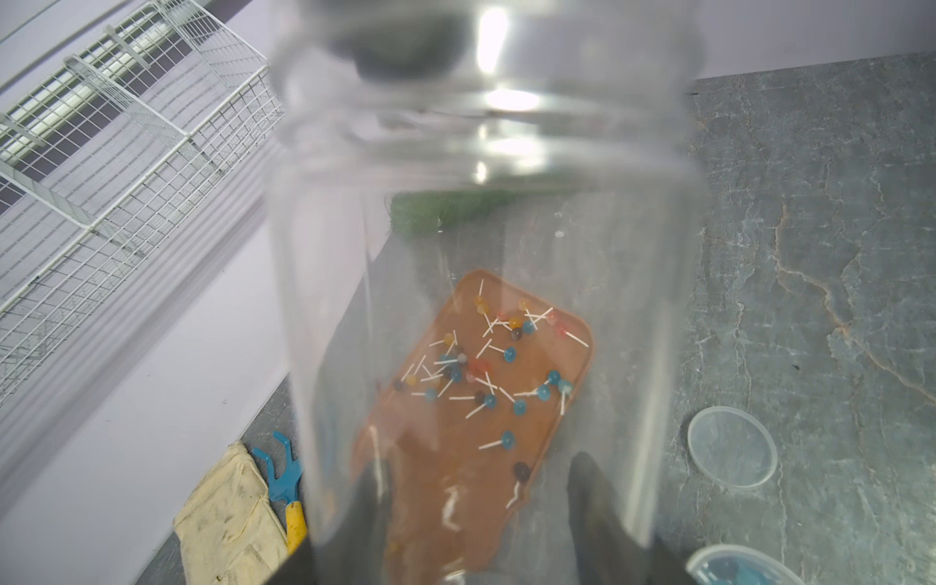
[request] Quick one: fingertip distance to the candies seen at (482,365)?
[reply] around 0.281 m
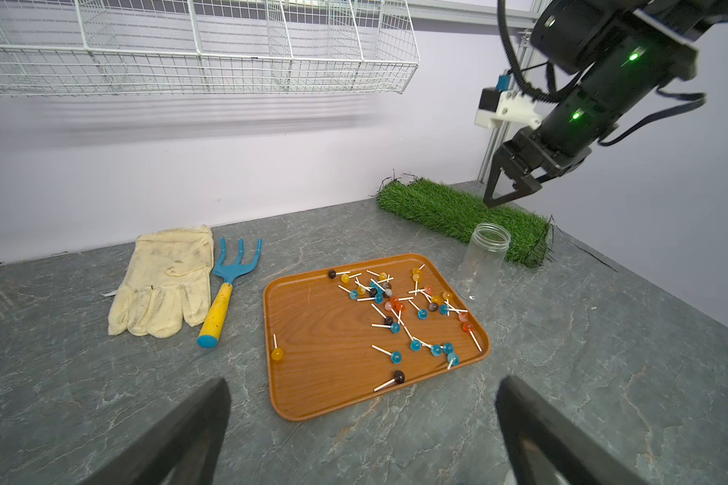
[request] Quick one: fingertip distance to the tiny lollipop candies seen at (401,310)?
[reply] around 0.345 m
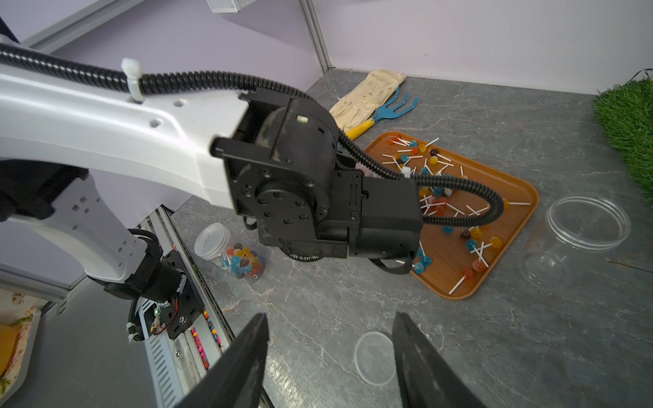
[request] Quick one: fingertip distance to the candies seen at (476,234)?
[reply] around 0.325 m
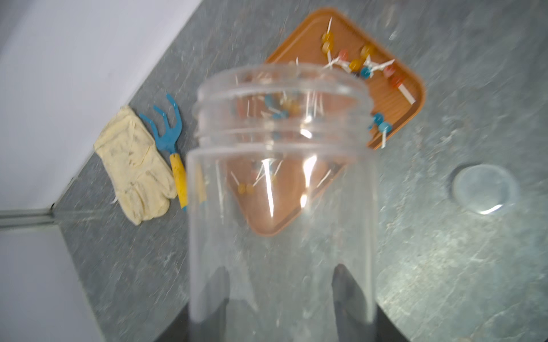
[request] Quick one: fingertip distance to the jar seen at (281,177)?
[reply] around 0.047 m
